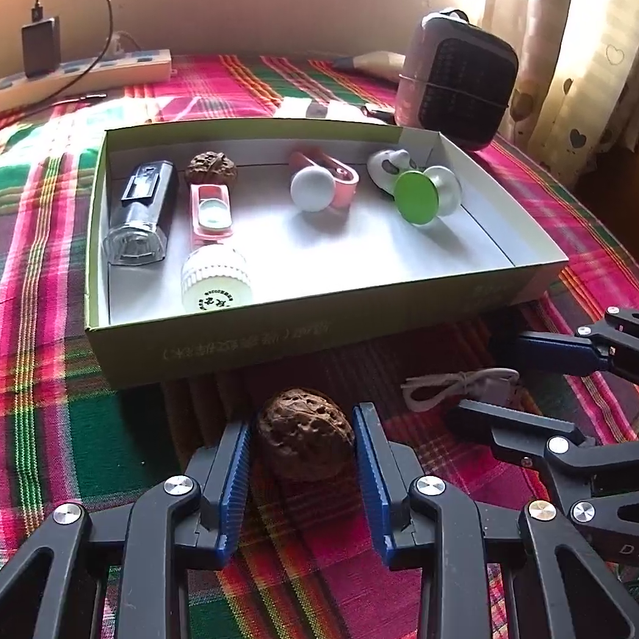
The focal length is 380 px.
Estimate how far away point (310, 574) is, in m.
0.10
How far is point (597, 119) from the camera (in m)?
0.60
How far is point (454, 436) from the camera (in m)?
0.14
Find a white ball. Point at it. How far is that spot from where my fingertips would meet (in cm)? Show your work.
Where the fingertips would meet: at (302, 416), depth ≈ 13.1 cm
White ball: at (310, 188), depth ≈ 19.5 cm
Ahead = object depth - fingertip depth = 19.5 - 13.1 = 6.4 cm
Right of the fingertips ≈ 0.5 cm
Down from the fingertips ≈ -10.5 cm
Total distance = sqrt(ahead^2 + right^2 + down^2) = sqrt(6.4^2 + 0.5^2 + (-10.5)^2) = 12.3 cm
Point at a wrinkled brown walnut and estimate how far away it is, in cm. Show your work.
Pixel: (304, 433)
Opposite edges: (263, 452), (345, 417)
Apparent size = sqrt((345 - 263)^2 + (452 - 417)^2) = 89 px
True size ≈ 2.6 cm
Depth = focal length * true size / apparent size = 380 * 2.6 / 89 = 11.1 cm
